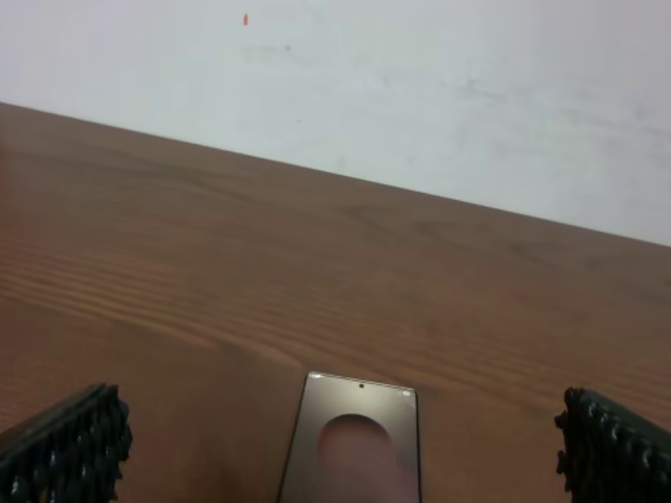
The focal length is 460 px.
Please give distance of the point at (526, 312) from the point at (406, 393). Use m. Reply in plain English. The vector from the point at (526, 312) to the point at (406, 393) has a length of 0.172 metres.
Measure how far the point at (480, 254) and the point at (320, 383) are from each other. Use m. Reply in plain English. The straight-line distance between the point at (480, 254) and the point at (320, 383) is 0.267 metres.
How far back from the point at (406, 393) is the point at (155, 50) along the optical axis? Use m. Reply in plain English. Relative to the point at (406, 393), the point at (155, 50) is further back by 0.264 metres.
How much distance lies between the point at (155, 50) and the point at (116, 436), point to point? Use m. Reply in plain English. Between the point at (155, 50) and the point at (116, 436), the distance is 0.596 metres.
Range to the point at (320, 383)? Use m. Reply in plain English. The point at (320, 383) has a depth from the camera of 0.311 metres.
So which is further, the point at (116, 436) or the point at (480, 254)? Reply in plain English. In terms of distance to the camera, between the point at (116, 436) and the point at (480, 254) the larger belongs to the point at (480, 254).
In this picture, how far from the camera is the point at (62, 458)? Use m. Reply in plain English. From the lens, the point at (62, 458) is about 0.075 metres away.
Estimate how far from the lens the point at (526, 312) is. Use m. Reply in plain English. The point at (526, 312) lies at roughly 0.419 metres from the camera.
